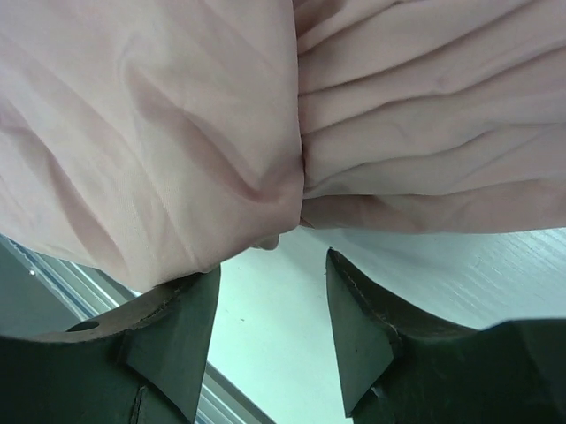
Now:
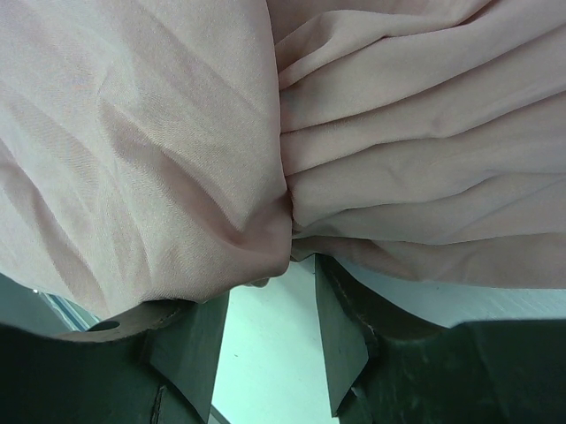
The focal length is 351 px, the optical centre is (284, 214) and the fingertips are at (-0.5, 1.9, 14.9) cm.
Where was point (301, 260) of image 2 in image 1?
[308, 223]
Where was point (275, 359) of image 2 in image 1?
[281, 321]
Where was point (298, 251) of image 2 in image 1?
[308, 211]
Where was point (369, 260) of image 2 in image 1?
[374, 216]
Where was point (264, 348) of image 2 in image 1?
[270, 311]
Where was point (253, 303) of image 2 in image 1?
[260, 268]
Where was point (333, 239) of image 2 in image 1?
[342, 198]
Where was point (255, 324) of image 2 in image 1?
[261, 289]
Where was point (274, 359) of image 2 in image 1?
[280, 322]
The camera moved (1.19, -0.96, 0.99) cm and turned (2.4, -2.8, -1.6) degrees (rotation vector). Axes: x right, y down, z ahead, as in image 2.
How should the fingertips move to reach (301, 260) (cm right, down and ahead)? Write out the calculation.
Match in image 1: (308, 223)
Lens distortion: small
With the camera's turn undone = (308, 223) rotated by (-2.4, 2.8, 1.6) degrees = (325, 239)
Disparity in x = 325 - 301 = 24 px
Pixels from centre = 325 - 284 = 41 px
Depth = (focal length * move right - pixels from centre * move ahead) / disparity = (351 * 1.19 - 41 * 0.99) / 24 = (417.69 - 40.59) / 24 = 377.1 / 24 = 15.7 cm
Right of the camera = (x - centre x) * depth / focal length = (301 - 284) * 15.7 / 351 = 0.8 cm
Down from the camera = (y - centre y) * depth / focal length = (260 - 214) * 15.7 / 351 = 2.1 cm
From the fingertips = (right, down, depth) - fingertips = (0.8, 2.1, 15.7) - (-0.5, 1.9, 14.9) = (1.3, 0.2, 0.8) cm
Would closing now pinch that exact spot? yes
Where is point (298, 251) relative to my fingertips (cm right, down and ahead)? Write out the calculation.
Match in image 1: (308, 211)
Lens distortion: small
With the camera's turn undone = (308, 211) rotated by (-2.4, 2.8, 1.6) degrees = (325, 227)
Disparity in x = 325 - 298 = 27 px
Pixels from centre = 325 - 284 = 41 px
Depth = (focal length * move right - pixels from centre * move ahead) / disparity = (351 * 1.19 - 41 * 0.99) / 27 = (417.69 - 40.59) / 27 = 377.1 / 27 = 14.0 cm
Right of the camera = (x - centre x) * depth / focal length = (298 - 284) * 14.0 / 351 = 0.6 cm
Down from the camera = (y - centre y) * depth / focal length = (251 - 214) * 14.0 / 351 = 1.5 cm
From the fingertips = (right, down, depth) - fingertips = (0.6, 1.5, 14.0) - (-0.5, 1.9, 14.9) = (1.1, -0.4, -0.9) cm
Would closing now pinch that exact spot? yes
